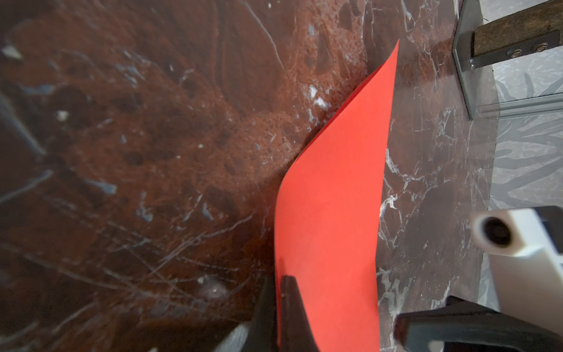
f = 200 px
How should I move — left/right, up/down — so the gripper aims at the paper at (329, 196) (m)?
0.028 to the right / 0.026 up
Estimate the camera's range to the paper. (in m) Just the number.
0.115
